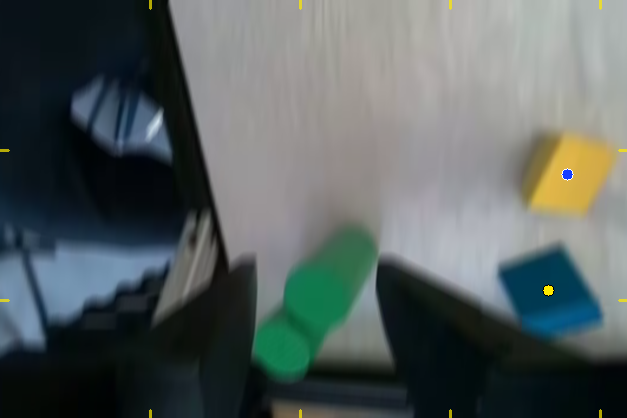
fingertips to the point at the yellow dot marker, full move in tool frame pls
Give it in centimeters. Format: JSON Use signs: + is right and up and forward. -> {"right_cm": 11.1, "up_cm": -3.8, "forward_cm": 5.6}
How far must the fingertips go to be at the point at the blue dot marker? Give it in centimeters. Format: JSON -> {"estimate_cm": 12.5}
